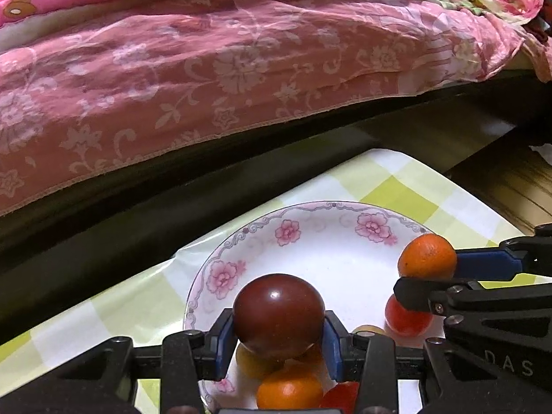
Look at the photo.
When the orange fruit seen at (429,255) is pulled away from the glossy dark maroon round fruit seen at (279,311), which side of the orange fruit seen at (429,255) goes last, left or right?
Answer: left
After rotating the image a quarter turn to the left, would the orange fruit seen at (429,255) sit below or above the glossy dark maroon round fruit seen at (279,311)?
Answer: above
